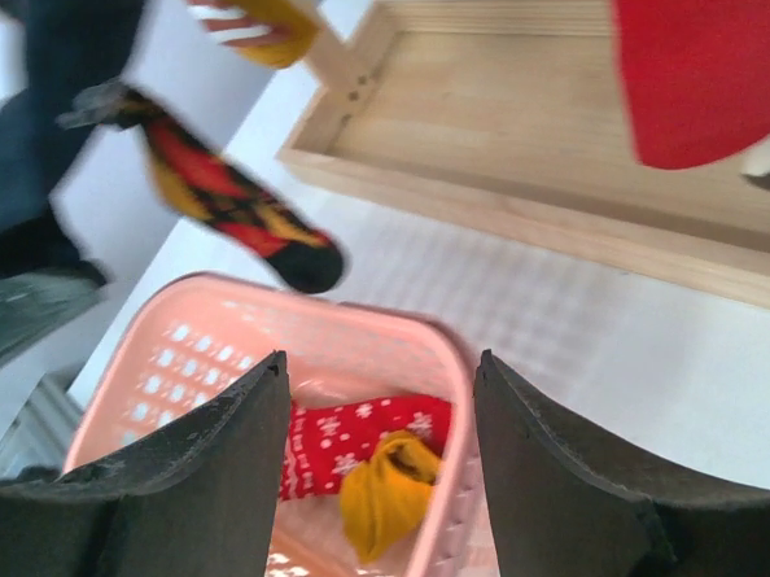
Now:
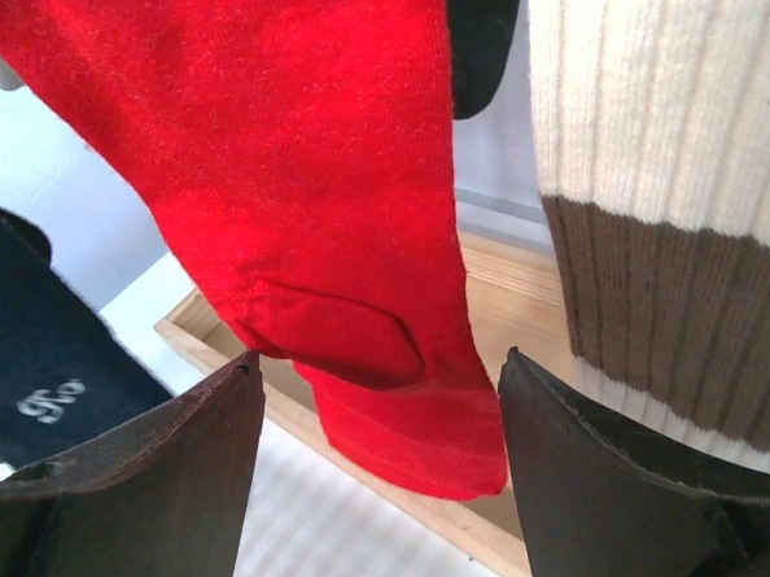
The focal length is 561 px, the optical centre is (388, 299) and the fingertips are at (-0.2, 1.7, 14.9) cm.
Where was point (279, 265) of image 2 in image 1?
out of view
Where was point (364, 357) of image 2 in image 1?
out of view
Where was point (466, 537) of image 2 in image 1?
[626, 245]
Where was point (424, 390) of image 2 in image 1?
out of view
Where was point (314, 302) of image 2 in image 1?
out of view
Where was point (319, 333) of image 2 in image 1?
out of view
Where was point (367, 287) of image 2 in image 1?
out of view
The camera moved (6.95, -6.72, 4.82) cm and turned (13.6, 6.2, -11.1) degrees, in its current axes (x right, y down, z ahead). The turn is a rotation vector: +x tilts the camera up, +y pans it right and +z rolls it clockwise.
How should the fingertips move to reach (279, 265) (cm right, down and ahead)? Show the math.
Match in image 1: out of view, so can't triangulate
Depth ≈ 13.2 cm
Right of the camera = (x - centre x) · depth / focal length = (279 - 388) · 13.2 / 561 = -2.6 cm
Down from the camera = (y - centre y) · depth / focal length = (265 - 299) · 13.2 / 561 = -0.8 cm
From the fingertips = (right, down, depth) - fingertips = (-2.6, -0.8, 13.2) - (-0.2, 1.7, 14.9) = (-2.4, -2.5, -1.7) cm
Would closing now pinch that exact spot? no
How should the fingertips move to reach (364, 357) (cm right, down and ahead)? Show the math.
Match in image 1: out of view, so can't triangulate
Depth ≈ 14.3 cm
Right of the camera = (x - centre x) · depth / focal length = (364 - 388) · 14.3 / 561 = -0.6 cm
Down from the camera = (y - centre y) · depth / focal length = (357 - 299) · 14.3 / 561 = 1.5 cm
From the fingertips = (right, down, depth) - fingertips = (-0.6, 1.5, 14.3) - (-0.2, 1.7, 14.9) = (-0.4, -0.2, -0.6) cm
Would closing now pinch that exact spot? yes
